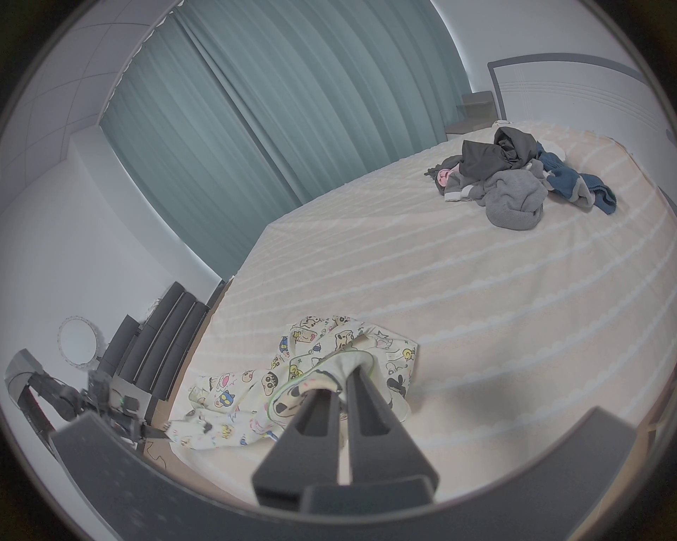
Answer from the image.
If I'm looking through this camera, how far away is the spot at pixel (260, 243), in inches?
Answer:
Approximately 45.5 in.
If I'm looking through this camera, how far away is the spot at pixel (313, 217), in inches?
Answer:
Approximately 38.5 in.
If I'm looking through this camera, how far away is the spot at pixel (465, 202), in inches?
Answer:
Approximately 17.7 in.
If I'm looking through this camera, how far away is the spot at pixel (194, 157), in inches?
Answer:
Approximately 49.3 in.
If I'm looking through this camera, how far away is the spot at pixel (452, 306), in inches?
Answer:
Approximately 11.3 in.
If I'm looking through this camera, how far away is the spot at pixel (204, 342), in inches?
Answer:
Approximately 24.7 in.
